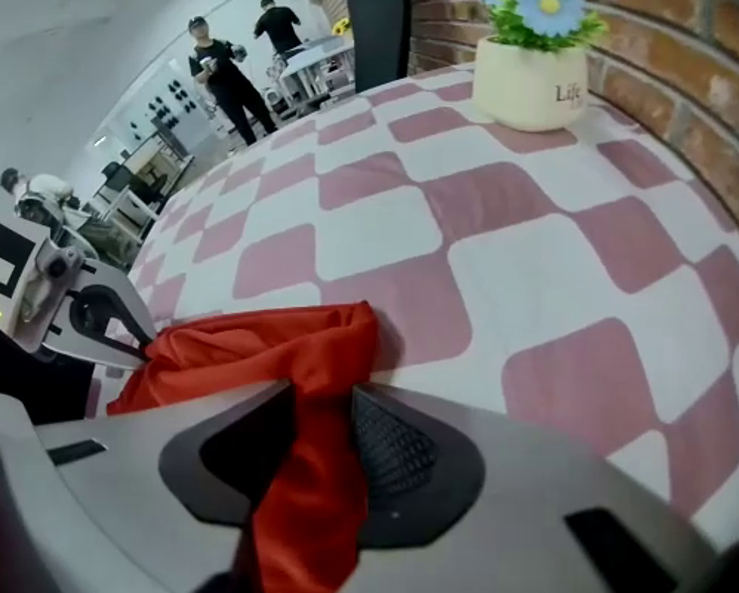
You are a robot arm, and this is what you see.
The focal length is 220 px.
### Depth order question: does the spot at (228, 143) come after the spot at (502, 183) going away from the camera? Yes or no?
Yes

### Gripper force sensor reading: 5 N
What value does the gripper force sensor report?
It reports 5 N.

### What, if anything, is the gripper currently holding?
The gripper is holding a piece of red fabric between its jaws.

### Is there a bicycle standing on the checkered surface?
No, there is not.

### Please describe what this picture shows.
The picture shows robotic grippers handling a red cloth over a checkered surface, with a potted flower beside a brick wall and several people in the background.

